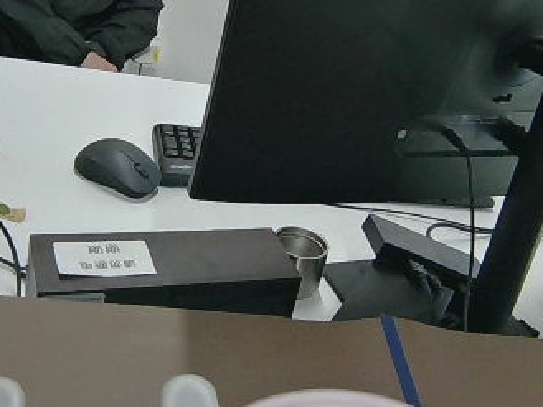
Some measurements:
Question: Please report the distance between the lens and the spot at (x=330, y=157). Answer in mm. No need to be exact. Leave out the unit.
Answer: 643

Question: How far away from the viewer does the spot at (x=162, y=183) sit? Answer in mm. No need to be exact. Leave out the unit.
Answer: 899

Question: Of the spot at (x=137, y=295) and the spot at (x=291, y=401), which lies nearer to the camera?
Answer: spot at (x=291, y=401)

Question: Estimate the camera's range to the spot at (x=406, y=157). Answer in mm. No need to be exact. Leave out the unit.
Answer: 673

